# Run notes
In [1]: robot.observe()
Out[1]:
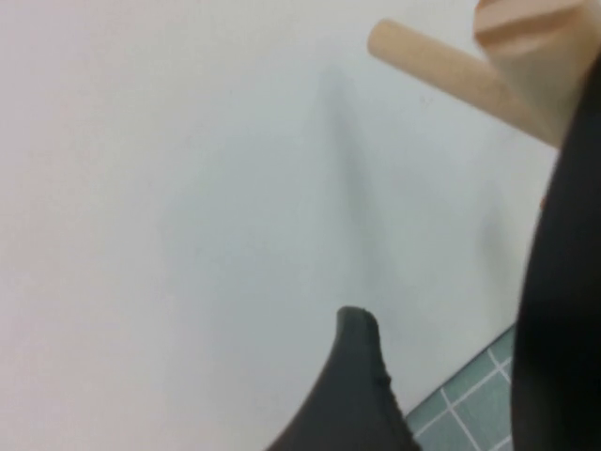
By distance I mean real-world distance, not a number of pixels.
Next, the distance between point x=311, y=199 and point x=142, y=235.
8.1 cm.
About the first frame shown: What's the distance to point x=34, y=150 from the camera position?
20.8 cm.
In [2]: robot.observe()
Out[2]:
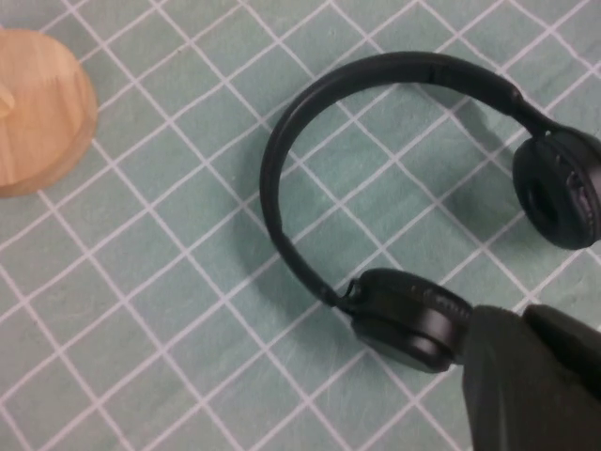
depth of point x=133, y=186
36.5 cm.
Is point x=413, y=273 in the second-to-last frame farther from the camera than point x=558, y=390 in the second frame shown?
Yes.
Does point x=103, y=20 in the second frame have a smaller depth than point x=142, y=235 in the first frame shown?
No.
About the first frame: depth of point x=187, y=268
26.3 cm.
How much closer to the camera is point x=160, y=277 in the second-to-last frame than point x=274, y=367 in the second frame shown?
7.0 cm.
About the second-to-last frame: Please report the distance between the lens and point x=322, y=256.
29.9 cm.
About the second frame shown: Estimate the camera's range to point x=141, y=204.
36.1 cm.
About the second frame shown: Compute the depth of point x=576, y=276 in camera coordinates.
33.3 cm.
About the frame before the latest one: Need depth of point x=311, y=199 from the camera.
27.6 cm.
